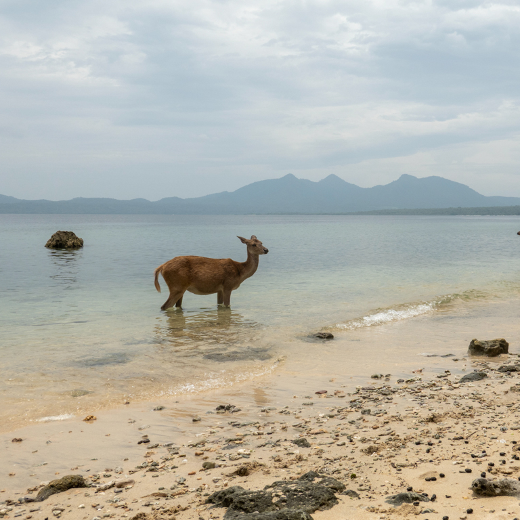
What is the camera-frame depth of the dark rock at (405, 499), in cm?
344.3
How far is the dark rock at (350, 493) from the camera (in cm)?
362.2
